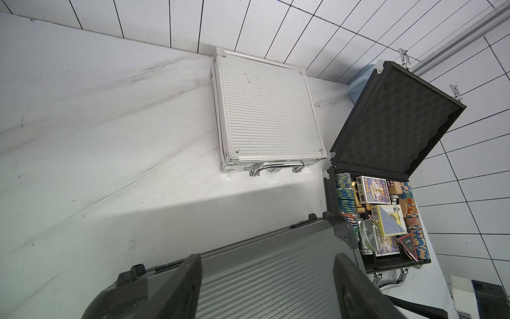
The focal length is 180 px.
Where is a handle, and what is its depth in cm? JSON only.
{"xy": [296, 164], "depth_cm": 34.4}
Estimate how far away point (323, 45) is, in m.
0.442
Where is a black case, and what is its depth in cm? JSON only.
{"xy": [402, 115], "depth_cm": 37.9}
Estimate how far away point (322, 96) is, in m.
0.513
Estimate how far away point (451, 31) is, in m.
0.462
